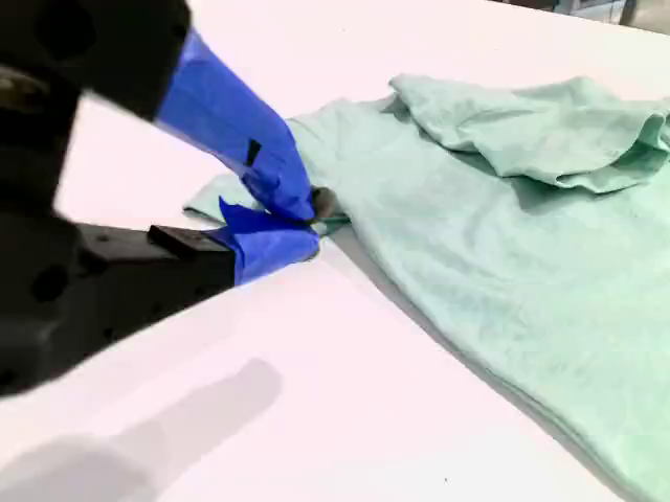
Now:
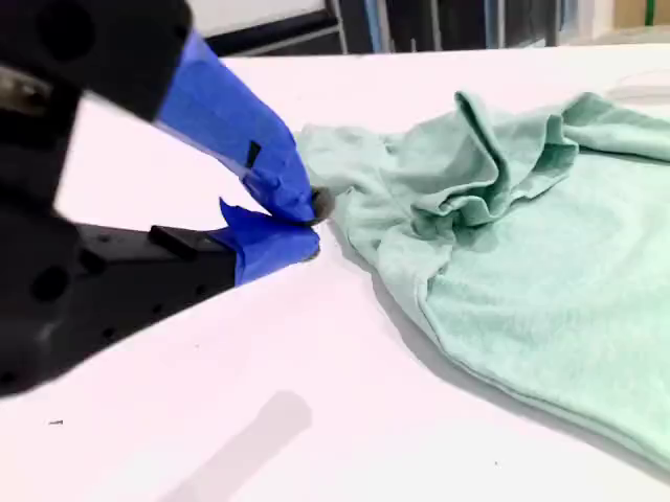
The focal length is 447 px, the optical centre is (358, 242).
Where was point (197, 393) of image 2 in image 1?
[181, 350]
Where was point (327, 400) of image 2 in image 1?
[304, 383]
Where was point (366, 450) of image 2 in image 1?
[332, 441]
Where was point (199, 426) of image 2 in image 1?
[178, 384]
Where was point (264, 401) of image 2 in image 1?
[244, 371]
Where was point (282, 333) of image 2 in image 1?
[273, 303]
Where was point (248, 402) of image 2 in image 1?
[229, 369]
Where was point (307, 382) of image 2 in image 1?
[288, 360]
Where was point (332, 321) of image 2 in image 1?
[324, 301]
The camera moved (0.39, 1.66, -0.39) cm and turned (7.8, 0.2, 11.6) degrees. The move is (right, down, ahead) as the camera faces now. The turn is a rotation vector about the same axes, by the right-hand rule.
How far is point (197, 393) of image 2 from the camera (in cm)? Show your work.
In image 1: (181, 350)
Lens distortion: too large to triangulate
Estimated depth ~ 14.7 cm
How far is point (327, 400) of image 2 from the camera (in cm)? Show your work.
In image 1: (304, 383)
Lens distortion: too large to triangulate
Estimated depth ~ 13.5 cm
